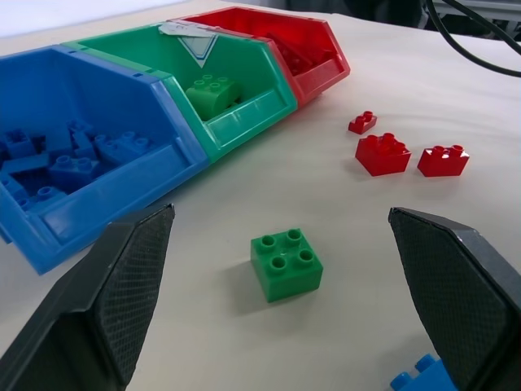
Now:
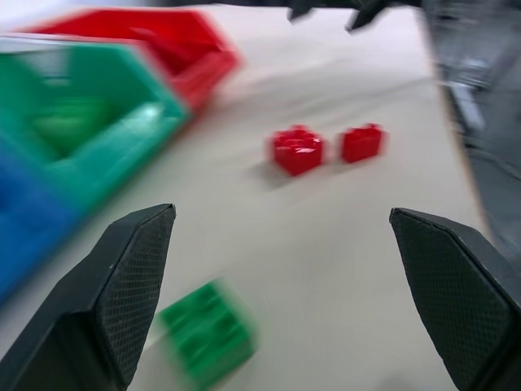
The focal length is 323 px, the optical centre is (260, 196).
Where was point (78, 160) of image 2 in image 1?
[218, 123]
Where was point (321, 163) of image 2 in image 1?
[400, 171]
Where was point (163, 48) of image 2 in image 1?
[287, 48]
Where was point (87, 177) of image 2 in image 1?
[221, 137]
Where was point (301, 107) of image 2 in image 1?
[395, 121]
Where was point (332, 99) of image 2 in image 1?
[426, 120]
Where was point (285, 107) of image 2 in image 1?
[380, 118]
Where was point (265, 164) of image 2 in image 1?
[354, 161]
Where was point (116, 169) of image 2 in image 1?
[240, 137]
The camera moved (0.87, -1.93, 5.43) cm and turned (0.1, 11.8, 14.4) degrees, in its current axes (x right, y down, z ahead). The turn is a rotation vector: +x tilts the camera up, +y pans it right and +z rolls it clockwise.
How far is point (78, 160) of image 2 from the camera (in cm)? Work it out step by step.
In image 1: (218, 123)
Lens distortion: small
With the camera's turn undone = (218, 123) rotated by (-0.1, -11.8, -14.4) degrees = (130, 142)
Parallax in x = 130 - 78 = 52 px
Pixels from centre = 130 - 260 = -130 px
Depth = (focal length * move right - pixels from centre * move ahead) / parallax = (323 * 0.87 - (-130) * 5.43) / 52 = (281.01 - (-705.9)) / 52 = 986.91 / 52 = 19.0 cm
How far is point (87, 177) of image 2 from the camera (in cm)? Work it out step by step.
In image 1: (221, 137)
Lens distortion: small
With the camera's turn undone = (221, 137) rotated by (-0.1, -11.8, -14.4) degrees = (137, 155)
Parallax in x = 137 - 87 = 50 px
Pixels from centre = 137 - 260 = -123 px
Depth = (focal length * move right - pixels from centre * move ahead) / parallax = (323 * 0.87 - (-123) * 5.43) / 50 = (281.01 - (-667.89)) / 50 = 948.9 / 50 = 19.0 cm
